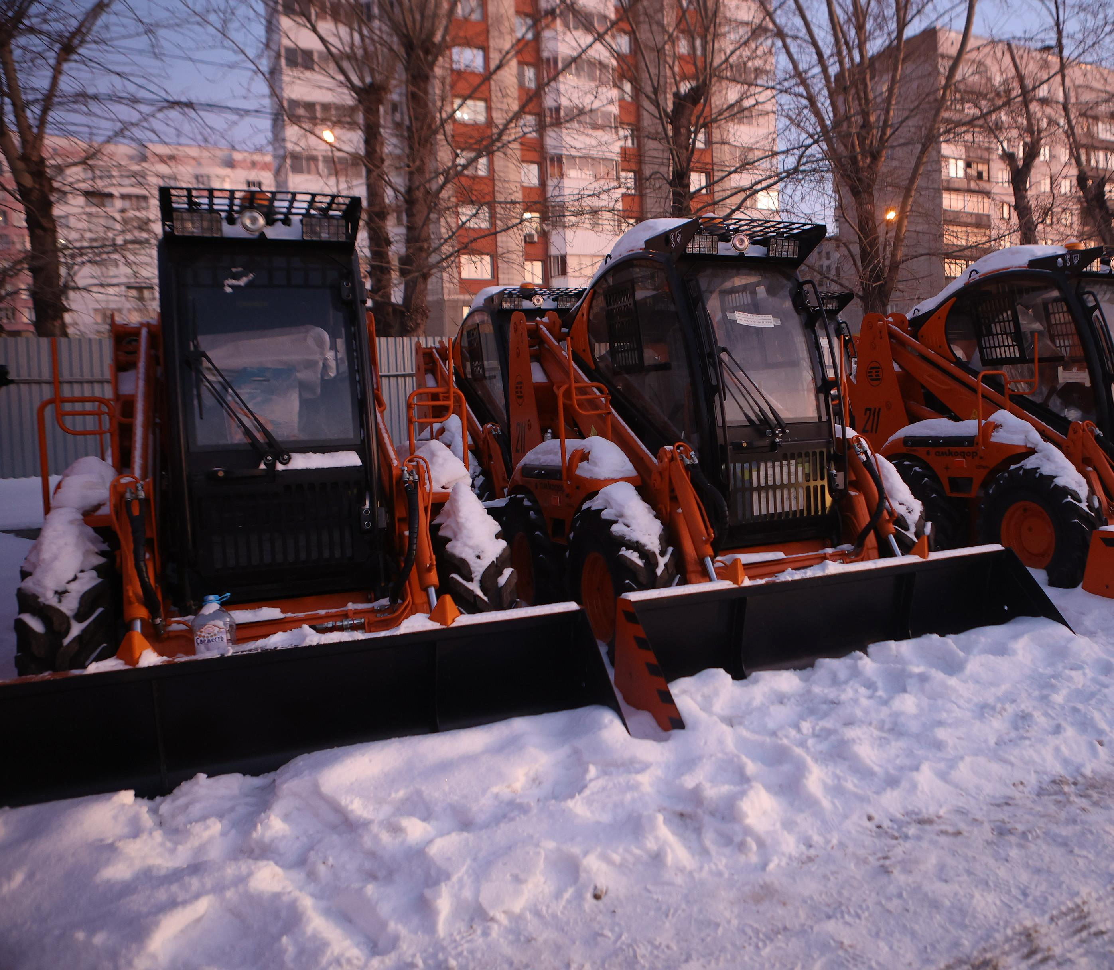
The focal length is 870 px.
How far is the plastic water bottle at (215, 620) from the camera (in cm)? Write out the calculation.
Opposite edges: (212, 594), (212, 653)
True size ≈ 28.3 cm
Size in the image = 653 - 594 = 59 px
Depth = focal length × true size / size in the image = 870 × 28.3 / 59 = 417.3 cm
